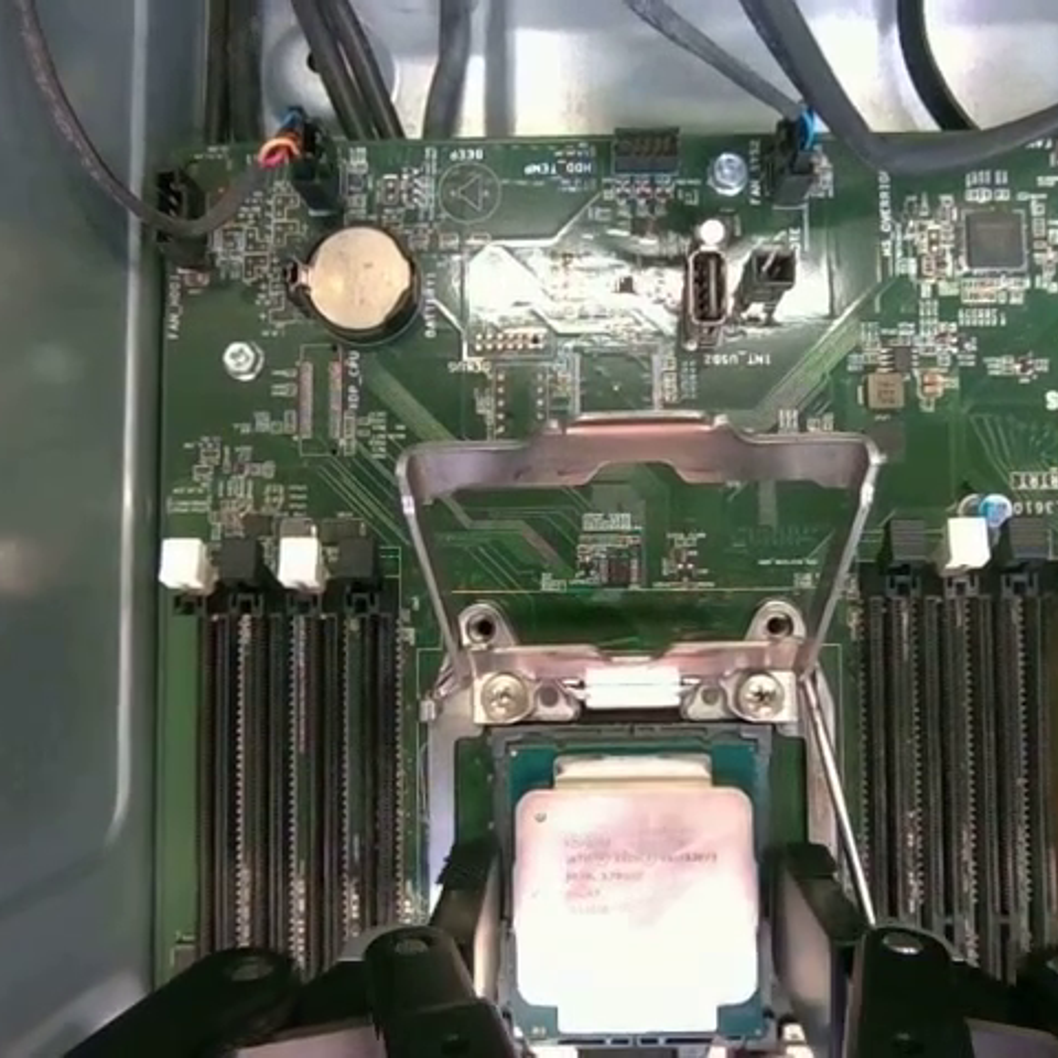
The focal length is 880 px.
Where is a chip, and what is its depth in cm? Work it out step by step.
Position in the image: (997, 247)
Endpoints: (995, 210), (995, 270)
Apparent size = 270 - 210 = 60 px
Real size ≈ 1.2 cm
Depth = focal length × real size / apparent size = 880 × 1.2 / 60 = 17.6 cm
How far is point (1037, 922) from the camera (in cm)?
15.9
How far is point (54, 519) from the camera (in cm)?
14.1
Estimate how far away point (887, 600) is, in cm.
16.3
